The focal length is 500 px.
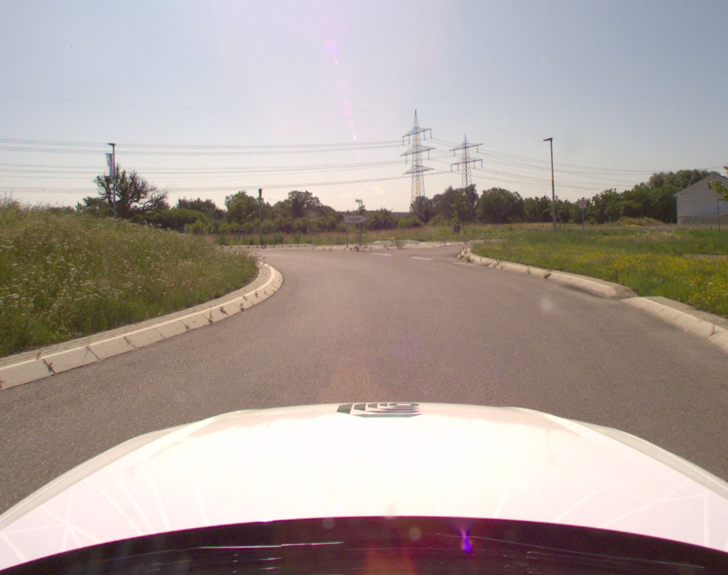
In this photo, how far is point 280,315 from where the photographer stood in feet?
26.8

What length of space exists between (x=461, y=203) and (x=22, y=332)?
4556 cm

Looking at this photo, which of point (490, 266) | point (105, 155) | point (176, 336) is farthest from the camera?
point (105, 155)

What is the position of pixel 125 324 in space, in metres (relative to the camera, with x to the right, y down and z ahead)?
(-3.22, 0.47, 7.00)

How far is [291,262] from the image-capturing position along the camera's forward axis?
1766 centimetres

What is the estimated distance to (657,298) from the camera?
8.23 metres

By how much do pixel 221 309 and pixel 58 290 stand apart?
2.24 m

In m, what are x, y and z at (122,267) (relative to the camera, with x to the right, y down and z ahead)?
(-4.56, -0.40, 9.63)

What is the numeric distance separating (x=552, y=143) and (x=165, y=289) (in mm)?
28089

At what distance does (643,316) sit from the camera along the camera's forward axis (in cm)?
745

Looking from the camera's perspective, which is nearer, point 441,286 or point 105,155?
point 441,286

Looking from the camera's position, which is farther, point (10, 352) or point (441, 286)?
point (441, 286)

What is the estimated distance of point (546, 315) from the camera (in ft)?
25.3

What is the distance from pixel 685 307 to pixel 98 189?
64.9 meters

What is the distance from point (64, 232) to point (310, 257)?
10.4 meters

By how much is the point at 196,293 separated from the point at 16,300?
3030mm

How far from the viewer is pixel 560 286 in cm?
1050

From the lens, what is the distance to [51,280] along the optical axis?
7.47 m

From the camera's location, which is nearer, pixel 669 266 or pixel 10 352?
pixel 10 352

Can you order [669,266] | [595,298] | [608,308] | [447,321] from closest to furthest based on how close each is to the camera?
[447,321] → [608,308] → [595,298] → [669,266]

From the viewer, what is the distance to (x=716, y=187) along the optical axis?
612 inches

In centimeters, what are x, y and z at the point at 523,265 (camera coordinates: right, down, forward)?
(452, -63, 1405)

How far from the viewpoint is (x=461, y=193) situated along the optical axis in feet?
160
